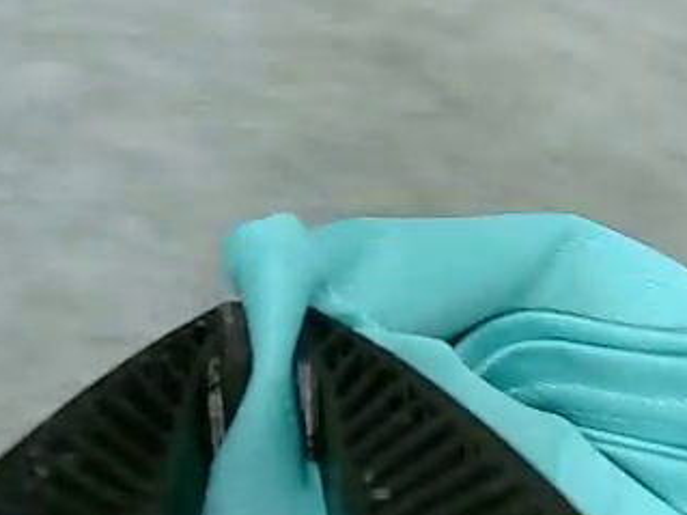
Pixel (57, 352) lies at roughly 28.4 centimeters from the camera.
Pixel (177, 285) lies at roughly 30.3 centimeters from the camera.
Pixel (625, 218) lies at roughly 38.2 centimeters from the camera.
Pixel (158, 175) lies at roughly 30.5 centimeters from the camera.
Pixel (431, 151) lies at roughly 35.0 centimeters from the camera.
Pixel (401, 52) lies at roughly 35.1 centimeters from the camera.
